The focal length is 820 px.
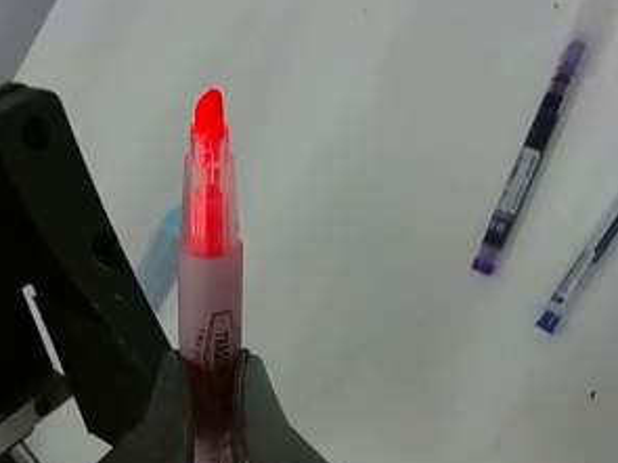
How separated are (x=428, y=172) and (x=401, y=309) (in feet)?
0.225

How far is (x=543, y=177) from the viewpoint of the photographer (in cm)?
37.1

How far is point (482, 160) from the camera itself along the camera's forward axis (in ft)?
1.286

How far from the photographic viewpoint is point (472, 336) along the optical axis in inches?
14.34

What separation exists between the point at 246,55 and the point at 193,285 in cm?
40.0

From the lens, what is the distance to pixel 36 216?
186mm

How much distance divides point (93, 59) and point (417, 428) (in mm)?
393

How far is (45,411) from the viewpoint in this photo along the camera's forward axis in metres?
0.229

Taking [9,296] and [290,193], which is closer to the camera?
[9,296]

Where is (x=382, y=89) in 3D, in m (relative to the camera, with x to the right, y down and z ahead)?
(0.038, -0.075, 0.441)

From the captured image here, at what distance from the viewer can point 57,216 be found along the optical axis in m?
0.190

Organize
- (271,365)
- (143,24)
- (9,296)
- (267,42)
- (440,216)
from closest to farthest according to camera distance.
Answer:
1. (9,296)
2. (440,216)
3. (271,365)
4. (267,42)
5. (143,24)

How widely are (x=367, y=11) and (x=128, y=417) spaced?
12.65 inches

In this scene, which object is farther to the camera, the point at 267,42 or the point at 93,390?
the point at 267,42

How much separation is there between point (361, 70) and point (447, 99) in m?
0.060

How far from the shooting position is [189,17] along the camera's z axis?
56.2cm

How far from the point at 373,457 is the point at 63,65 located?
0.417 metres

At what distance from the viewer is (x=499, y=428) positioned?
344mm

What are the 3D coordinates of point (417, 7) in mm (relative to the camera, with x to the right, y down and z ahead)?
(57, -119, 447)

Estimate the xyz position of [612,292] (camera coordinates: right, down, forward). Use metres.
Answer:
(0.120, 0.024, 0.337)

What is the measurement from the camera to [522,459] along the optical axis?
334 millimetres

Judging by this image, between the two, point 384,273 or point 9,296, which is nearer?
point 9,296

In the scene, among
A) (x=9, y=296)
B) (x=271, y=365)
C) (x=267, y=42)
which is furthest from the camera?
(x=267, y=42)
